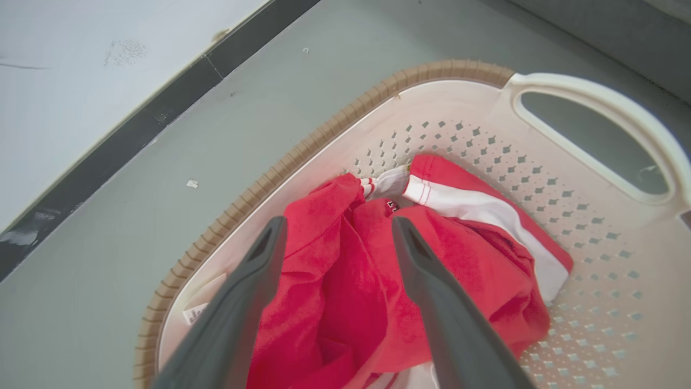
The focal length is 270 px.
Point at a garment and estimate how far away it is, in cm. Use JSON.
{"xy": [341, 333], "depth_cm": 14.7}
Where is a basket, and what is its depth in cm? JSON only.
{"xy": [445, 109], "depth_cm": 18.7}
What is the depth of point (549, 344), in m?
0.191
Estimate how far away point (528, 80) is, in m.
0.146
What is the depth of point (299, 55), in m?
0.382
